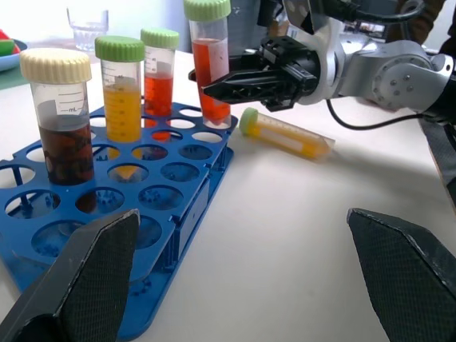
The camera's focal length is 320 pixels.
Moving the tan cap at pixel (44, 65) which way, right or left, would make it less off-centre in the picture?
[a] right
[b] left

a

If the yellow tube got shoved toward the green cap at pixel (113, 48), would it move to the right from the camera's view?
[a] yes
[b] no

b

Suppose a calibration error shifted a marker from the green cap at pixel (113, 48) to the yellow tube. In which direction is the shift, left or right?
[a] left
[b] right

b

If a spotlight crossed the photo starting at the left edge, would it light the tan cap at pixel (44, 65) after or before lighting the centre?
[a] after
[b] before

b

